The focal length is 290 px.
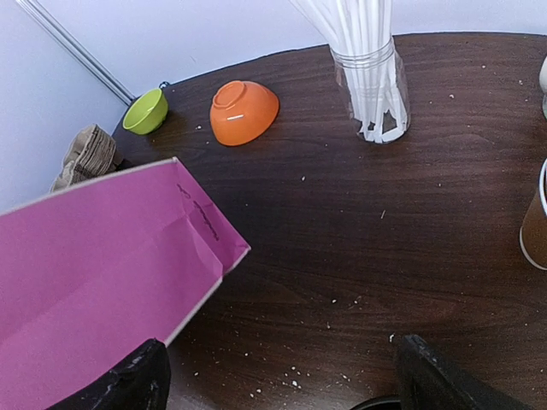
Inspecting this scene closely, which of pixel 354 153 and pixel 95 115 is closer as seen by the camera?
pixel 354 153

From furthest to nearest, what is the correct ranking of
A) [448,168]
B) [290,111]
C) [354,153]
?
[290,111], [354,153], [448,168]

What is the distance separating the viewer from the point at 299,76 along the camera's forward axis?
1.480ft

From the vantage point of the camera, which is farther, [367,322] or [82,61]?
[82,61]

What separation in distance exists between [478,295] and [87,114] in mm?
915

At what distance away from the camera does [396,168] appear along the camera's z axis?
304 millimetres

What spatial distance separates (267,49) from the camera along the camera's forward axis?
52.8cm

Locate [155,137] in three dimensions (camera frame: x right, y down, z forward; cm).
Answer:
(-25.4, -13.7, 56.0)

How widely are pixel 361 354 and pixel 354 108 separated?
10.05 inches

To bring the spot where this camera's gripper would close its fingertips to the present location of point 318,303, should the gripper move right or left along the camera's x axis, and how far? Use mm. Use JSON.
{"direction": "right", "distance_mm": 39}

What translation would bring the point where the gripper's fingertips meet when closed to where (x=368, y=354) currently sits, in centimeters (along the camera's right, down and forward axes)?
(8.1, 8.3, 13.8)

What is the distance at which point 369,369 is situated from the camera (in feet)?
0.732

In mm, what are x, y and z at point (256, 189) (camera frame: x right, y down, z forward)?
(-27, -17, 375)

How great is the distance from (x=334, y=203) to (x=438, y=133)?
0.152 meters

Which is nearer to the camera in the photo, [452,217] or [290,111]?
[452,217]

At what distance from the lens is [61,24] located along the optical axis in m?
0.519

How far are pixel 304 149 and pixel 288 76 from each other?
0.173m

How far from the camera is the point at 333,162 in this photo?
34.3 cm

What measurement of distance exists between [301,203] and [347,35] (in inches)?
7.56

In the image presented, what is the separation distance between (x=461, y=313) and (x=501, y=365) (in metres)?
0.064

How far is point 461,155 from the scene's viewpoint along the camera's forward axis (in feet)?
0.906

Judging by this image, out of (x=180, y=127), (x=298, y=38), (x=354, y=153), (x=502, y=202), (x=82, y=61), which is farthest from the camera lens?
(x=82, y=61)

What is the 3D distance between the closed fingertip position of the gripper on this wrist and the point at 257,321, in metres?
0.212

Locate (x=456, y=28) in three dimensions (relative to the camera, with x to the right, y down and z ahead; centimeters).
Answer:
(30.1, -29.2, 36.1)

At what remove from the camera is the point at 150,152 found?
0.539m

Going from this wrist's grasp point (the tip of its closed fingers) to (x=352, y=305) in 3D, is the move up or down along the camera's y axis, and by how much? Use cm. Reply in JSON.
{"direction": "down", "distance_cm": 4.3}

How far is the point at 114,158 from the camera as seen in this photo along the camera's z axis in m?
0.548
